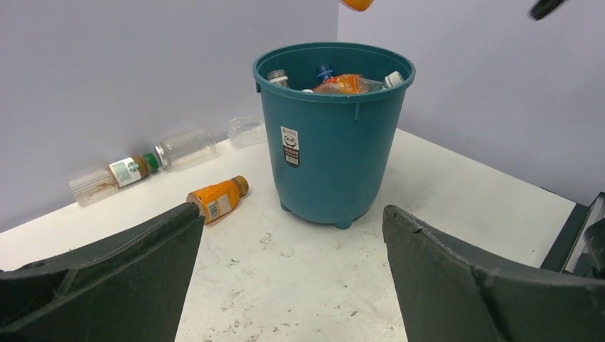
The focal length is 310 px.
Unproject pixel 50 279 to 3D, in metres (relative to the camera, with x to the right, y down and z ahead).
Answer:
(-0.050, 0.021, 0.061)

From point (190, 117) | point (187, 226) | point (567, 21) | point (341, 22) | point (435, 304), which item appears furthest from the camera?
point (341, 22)

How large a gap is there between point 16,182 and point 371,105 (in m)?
0.64

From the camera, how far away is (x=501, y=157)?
2.426ft

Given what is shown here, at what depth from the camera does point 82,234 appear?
56.2 cm

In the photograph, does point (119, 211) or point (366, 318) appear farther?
point (119, 211)

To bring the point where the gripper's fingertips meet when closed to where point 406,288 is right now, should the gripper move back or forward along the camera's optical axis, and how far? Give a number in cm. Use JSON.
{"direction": "back", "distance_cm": 3.4}

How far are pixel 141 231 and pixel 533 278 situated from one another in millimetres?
107

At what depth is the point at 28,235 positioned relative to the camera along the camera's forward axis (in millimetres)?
562

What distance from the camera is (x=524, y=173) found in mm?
717

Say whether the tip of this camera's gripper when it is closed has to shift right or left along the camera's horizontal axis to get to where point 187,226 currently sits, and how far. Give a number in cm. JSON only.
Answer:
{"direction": "left", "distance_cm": 4.3}

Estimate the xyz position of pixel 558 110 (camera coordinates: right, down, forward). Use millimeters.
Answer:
(525, -130, 620)

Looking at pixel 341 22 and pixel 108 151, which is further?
pixel 341 22

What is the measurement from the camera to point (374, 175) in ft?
1.66

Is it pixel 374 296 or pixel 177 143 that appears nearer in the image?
pixel 374 296

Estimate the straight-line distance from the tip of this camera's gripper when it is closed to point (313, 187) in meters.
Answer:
0.35

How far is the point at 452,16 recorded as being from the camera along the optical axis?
2.266 feet

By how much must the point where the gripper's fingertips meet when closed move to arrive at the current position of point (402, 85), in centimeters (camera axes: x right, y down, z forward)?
(13.9, -13.4, 25.6)

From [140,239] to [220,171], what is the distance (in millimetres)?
634

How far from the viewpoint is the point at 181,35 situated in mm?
636

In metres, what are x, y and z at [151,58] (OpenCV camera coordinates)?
(-0.302, -0.235, 0.620)

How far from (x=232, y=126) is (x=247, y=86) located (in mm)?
113

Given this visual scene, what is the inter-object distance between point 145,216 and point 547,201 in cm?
80.5

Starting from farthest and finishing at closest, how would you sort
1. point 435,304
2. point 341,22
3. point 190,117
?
point 341,22 → point 190,117 → point 435,304

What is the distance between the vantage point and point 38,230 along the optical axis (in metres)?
0.57

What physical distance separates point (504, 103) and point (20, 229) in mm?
1024

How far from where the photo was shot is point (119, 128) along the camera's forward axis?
638 mm
